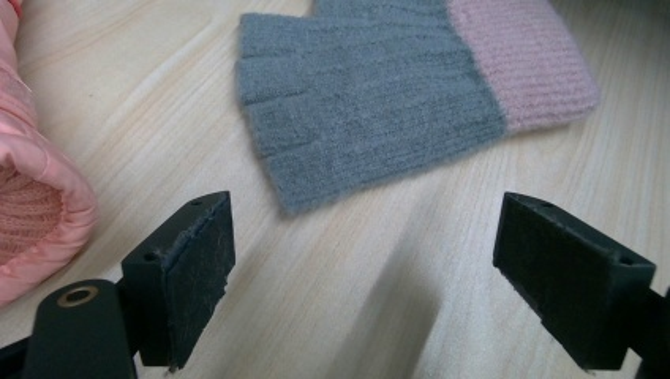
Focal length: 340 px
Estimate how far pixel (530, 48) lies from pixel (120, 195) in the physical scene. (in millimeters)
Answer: 176mm.
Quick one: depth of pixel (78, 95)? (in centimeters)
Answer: 13.0cm.
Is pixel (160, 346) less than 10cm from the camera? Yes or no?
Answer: Yes.
